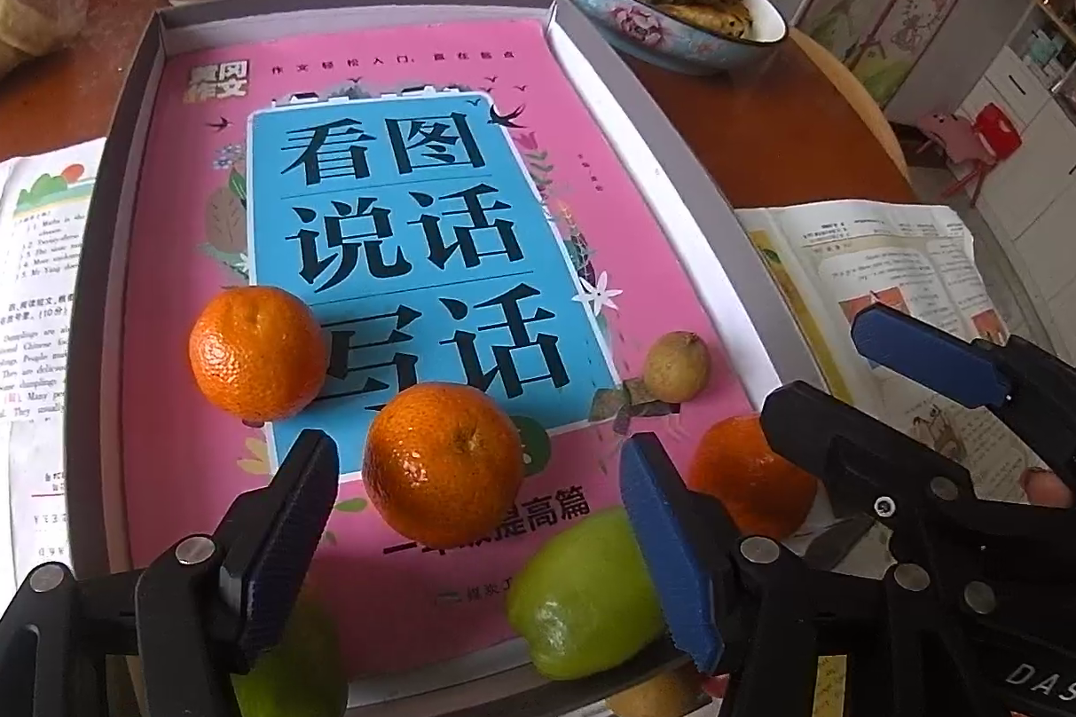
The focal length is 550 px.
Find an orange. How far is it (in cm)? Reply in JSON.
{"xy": [443, 462], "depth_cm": 12.2}
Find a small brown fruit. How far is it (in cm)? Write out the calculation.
Position in the image: (679, 363)
Edge pixels: (671, 403), (683, 331)
Apparent span = sqrt((683 - 671)**2 + (403 - 331)**2) = 73 px
True span ~ 2.4 cm
Depth = focal length * true span / apparent span = 550 * 2.4 / 73 = 18.1 cm
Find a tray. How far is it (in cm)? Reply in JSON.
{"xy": [527, 86], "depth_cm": 26.5}
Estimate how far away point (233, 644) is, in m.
0.06
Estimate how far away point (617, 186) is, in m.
0.23
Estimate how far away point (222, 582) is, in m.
0.07
